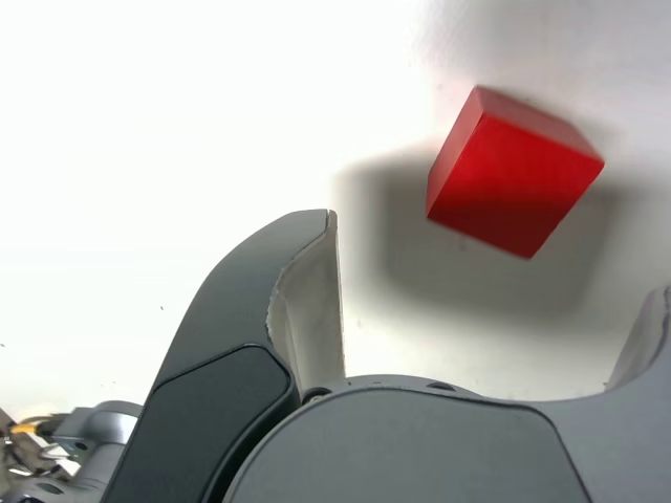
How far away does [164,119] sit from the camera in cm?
18.8

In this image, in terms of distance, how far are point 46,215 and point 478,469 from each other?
0.271m

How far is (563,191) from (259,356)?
107 mm

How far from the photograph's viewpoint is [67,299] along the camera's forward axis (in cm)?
28.0

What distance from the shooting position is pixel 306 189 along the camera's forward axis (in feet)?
0.632

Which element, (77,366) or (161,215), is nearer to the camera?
(161,215)

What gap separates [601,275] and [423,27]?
13.3cm

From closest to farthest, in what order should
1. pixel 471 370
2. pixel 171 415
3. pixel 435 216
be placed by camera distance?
pixel 171 415 → pixel 435 216 → pixel 471 370

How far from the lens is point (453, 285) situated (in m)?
0.205

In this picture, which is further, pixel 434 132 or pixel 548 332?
pixel 548 332

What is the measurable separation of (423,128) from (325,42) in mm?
50

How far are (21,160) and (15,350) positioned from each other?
0.197 metres

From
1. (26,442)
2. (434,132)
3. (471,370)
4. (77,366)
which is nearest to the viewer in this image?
(434,132)

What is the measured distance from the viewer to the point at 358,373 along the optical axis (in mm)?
257

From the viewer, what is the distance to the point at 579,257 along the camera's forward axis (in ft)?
0.595

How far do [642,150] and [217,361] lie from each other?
16.8 cm

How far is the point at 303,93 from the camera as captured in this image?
0.551ft

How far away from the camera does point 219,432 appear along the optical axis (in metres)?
0.061

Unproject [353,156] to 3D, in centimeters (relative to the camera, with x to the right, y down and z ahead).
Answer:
(0.9, -4.2, 17.8)

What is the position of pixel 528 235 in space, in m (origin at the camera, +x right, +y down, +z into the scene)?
(0.066, -0.006, 0.137)

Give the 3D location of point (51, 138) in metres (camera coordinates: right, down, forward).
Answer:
(-0.144, -0.058, 0.208)

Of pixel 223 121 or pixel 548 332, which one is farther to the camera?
pixel 548 332

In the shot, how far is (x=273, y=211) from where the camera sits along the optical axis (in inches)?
8.02
